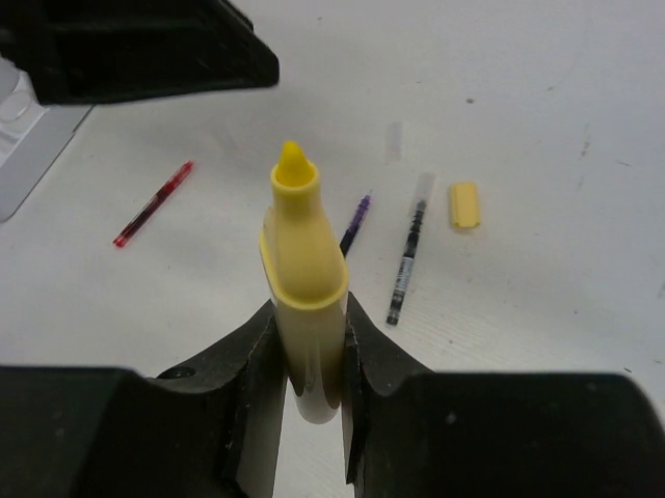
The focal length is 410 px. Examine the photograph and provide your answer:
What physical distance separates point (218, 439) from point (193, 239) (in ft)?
1.207

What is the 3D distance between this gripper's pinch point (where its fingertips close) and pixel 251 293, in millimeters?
235

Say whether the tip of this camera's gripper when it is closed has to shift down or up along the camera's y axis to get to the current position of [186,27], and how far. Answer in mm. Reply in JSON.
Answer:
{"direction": "up", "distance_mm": 99}

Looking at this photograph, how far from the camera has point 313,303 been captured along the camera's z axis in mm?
73

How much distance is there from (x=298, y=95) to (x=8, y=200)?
1.139 feet

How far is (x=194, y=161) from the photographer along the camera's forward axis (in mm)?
437

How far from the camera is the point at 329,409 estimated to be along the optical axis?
0.123m

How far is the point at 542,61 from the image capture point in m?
0.393

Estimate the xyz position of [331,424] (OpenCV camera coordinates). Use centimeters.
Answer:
(-0.1, 13.5, 32.2)

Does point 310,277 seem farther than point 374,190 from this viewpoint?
No

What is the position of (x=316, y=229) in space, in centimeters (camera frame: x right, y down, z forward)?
(-0.3, -0.4, 6.5)

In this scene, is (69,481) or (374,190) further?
(374,190)

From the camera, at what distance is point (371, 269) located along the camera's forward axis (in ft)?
1.175

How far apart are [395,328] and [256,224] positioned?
6.54 inches

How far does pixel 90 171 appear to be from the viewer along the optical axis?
1.520 feet

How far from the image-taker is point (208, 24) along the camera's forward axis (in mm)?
149

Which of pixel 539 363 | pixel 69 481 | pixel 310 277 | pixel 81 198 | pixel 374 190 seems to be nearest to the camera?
pixel 69 481

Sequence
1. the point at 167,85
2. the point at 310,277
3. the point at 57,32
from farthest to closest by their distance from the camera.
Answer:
1. the point at 167,85
2. the point at 57,32
3. the point at 310,277

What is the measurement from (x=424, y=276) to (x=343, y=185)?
118 millimetres

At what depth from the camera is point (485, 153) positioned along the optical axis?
0.373 m

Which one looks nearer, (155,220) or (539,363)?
(539,363)

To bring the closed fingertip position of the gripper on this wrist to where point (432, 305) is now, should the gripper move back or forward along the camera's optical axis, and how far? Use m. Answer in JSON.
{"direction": "forward", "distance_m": 0.188}

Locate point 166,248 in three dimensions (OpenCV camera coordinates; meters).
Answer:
(-0.167, -0.007, 0.408)

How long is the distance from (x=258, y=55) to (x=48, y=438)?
6.31 inches

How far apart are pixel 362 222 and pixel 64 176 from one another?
1.170 ft

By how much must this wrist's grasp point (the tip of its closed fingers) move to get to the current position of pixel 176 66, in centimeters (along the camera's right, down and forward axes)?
(-5.3, -8.7, 0.2)

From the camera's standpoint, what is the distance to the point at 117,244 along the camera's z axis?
41.5 centimetres
